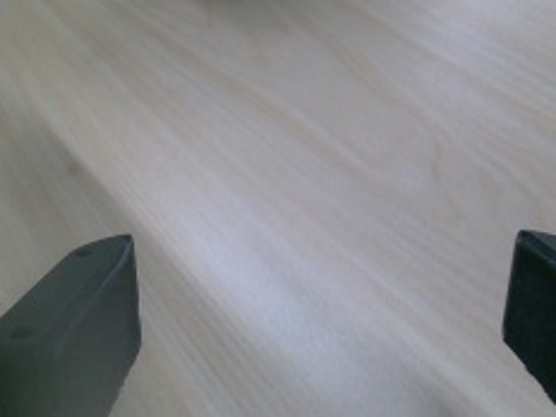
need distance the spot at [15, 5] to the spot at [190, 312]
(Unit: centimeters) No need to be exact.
That's roughly 21cm.

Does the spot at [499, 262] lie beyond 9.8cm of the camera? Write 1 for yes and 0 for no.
1

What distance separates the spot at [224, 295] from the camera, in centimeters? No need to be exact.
I'd estimate 16cm.

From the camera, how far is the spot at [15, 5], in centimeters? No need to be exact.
27cm, roughly.

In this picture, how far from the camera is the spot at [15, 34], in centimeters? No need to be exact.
It's about 26cm away.

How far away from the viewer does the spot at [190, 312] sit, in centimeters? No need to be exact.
Maybe 16cm.

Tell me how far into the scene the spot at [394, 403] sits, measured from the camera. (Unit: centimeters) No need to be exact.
The depth is 13cm.

